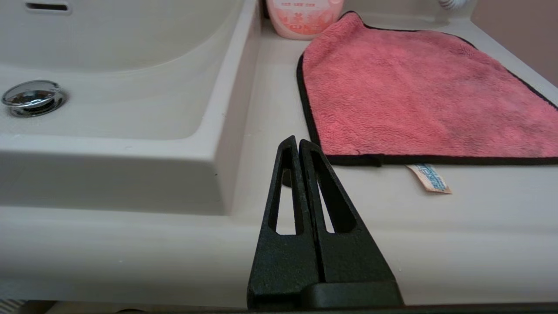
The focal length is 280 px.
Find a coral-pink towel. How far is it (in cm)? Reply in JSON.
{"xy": [413, 100], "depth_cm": 30.2}
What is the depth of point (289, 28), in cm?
38.5
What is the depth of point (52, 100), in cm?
37.3
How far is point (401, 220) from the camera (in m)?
0.199
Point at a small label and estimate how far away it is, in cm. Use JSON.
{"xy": [433, 181], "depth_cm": 22.1}
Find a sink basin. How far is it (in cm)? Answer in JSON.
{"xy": [132, 149], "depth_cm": 16.1}
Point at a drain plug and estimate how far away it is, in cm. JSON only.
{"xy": [33, 98], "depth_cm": 36.5}
